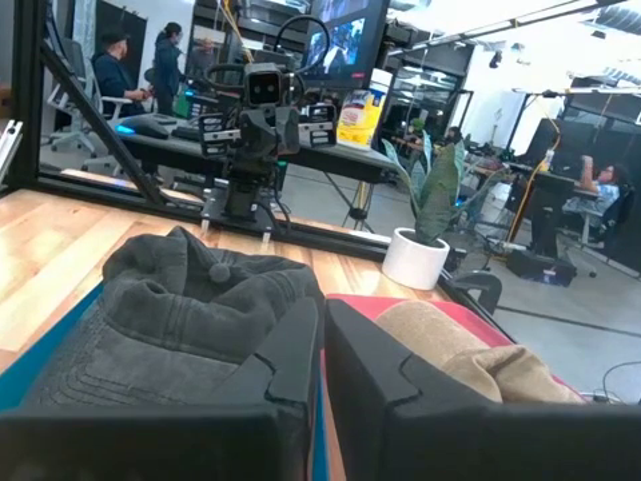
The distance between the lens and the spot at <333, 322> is 9.1 cm.
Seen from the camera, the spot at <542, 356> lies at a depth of 269.8 cm.
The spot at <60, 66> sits 62.2 cm from the camera.
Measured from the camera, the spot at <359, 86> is 103.9 cm away.
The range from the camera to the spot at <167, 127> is 114.3 cm.
